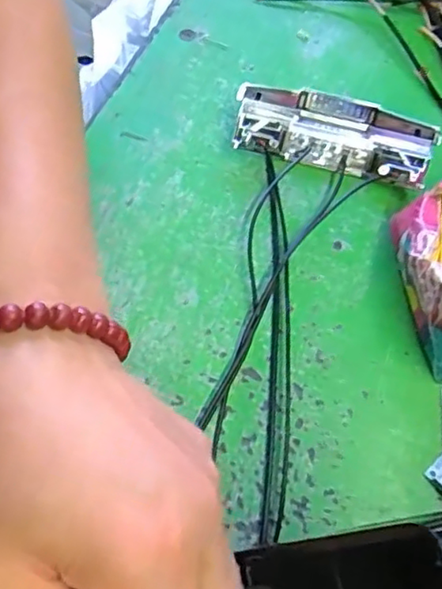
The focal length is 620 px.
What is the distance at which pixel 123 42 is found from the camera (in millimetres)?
350

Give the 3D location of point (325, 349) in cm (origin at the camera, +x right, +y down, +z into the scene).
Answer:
(4.5, 2.3, 27.5)

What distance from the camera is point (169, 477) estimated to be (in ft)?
0.58

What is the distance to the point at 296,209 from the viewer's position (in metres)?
0.31

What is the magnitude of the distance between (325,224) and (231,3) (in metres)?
0.16

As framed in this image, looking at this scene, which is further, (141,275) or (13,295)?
(141,275)

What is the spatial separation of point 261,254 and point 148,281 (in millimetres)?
55

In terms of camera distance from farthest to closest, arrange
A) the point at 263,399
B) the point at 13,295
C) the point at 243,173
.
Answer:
the point at 243,173 → the point at 263,399 → the point at 13,295

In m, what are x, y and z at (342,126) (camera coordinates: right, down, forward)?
(0.063, -0.087, 0.316)

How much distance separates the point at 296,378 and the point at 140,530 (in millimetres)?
121

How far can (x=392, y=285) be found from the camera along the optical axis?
290 millimetres

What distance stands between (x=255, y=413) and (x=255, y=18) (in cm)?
23.0

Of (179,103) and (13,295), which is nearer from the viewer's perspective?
(13,295)

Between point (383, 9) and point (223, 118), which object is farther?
point (383, 9)

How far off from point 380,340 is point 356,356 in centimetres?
1.4

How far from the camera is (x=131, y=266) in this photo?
0.935 ft

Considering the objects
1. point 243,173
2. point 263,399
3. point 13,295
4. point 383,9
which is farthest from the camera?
point 383,9

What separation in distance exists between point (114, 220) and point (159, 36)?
0.12 m

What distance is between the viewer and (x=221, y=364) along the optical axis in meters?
0.27

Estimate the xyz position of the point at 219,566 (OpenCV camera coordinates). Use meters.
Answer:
(-0.001, 0.075, 0.183)

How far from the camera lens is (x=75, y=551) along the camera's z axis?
16.5cm

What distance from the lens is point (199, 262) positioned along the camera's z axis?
0.29 meters

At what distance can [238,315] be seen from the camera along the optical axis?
0.915ft
